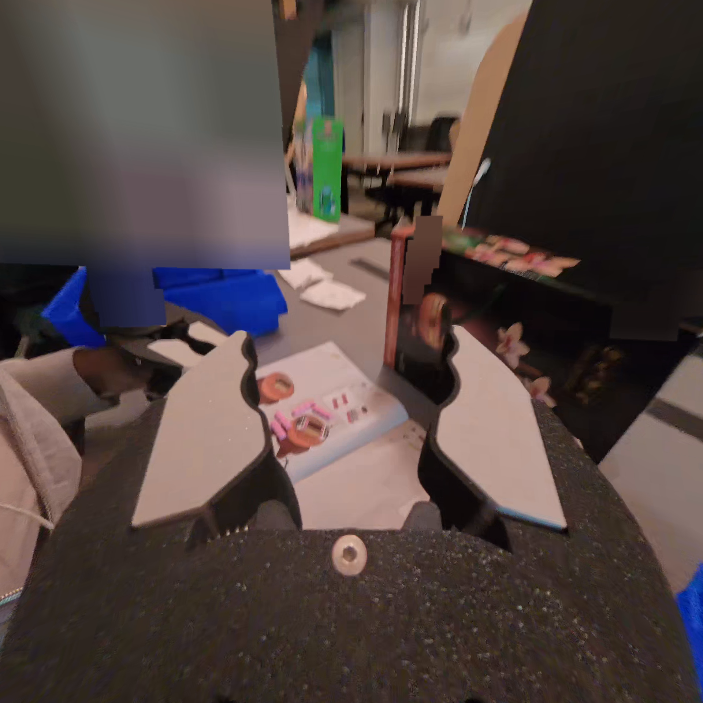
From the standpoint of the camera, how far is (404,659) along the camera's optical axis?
3.9 centimetres

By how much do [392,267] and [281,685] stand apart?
0.353m

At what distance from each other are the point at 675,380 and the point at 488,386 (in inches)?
20.05

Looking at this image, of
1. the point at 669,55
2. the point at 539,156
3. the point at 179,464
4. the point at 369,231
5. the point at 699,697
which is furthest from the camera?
the point at 369,231

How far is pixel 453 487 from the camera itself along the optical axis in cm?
6.5

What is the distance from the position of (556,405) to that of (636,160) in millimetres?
224

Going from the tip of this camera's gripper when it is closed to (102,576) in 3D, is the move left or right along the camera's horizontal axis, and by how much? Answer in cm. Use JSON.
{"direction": "left", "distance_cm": 4.1}

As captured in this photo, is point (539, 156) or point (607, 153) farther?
point (539, 156)

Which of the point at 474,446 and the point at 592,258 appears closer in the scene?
the point at 474,446

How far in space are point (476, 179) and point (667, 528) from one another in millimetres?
396

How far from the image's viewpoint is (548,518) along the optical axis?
0.058m

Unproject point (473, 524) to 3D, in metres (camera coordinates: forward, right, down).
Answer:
(0.064, 0.026, 0.037)

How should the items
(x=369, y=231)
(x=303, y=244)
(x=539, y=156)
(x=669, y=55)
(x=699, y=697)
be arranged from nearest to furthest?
1. (x=699, y=697)
2. (x=669, y=55)
3. (x=539, y=156)
4. (x=303, y=244)
5. (x=369, y=231)

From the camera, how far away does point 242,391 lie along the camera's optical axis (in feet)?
0.292

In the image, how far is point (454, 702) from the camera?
0.036 meters

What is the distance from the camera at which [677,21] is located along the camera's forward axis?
0.228 meters

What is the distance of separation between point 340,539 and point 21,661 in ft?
0.155

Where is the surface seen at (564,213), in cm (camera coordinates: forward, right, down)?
(30.2, 21.8, -14.1)

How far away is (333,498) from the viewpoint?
28.2 cm

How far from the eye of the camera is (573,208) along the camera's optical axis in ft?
0.966

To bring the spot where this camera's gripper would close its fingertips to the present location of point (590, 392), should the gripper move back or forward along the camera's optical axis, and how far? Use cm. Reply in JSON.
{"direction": "forward", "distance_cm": 7.3}

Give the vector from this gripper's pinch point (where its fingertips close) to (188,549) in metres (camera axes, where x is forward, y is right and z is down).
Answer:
(-0.090, -0.028, 0.046)

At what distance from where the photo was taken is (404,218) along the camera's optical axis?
2489 mm

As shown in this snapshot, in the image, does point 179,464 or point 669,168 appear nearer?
point 179,464

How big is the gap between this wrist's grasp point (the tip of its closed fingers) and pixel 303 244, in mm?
700

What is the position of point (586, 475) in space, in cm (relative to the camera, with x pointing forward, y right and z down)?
(6.6, 5.2, 2.8)

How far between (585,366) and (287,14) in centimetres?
134.8
